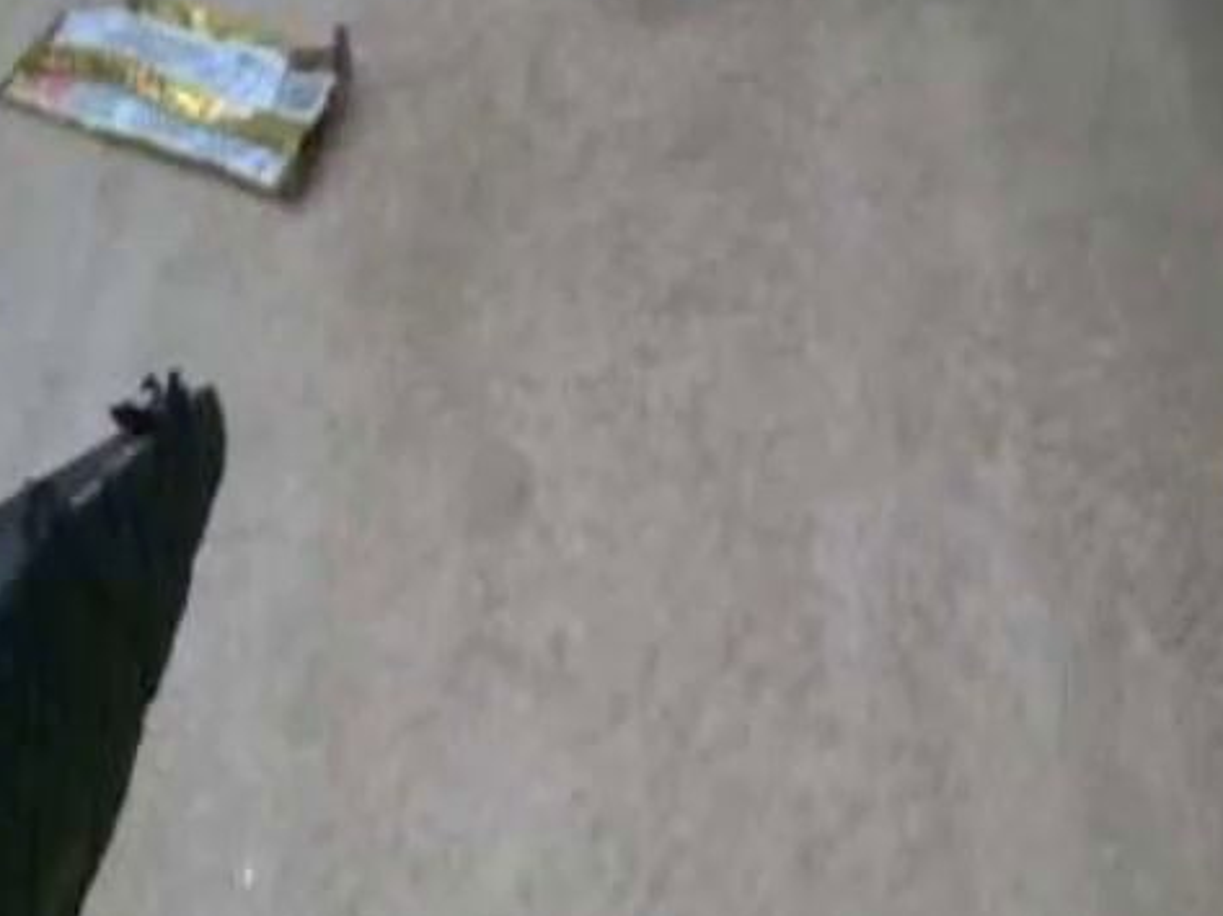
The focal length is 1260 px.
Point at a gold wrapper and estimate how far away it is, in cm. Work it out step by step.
Position in the image: (177, 91)
Edges: (150, 150), (200, 6)
Apparent size = √((200 - 150)² + (150 - 6)²) = 152 px
Physical size ≈ 7.6 cm
Distance = focal length × physical size / apparent size = 1260 × 7.6 / 152 = 63.0 cm
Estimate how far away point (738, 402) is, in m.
0.454
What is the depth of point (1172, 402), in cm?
42.3
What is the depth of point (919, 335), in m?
0.456
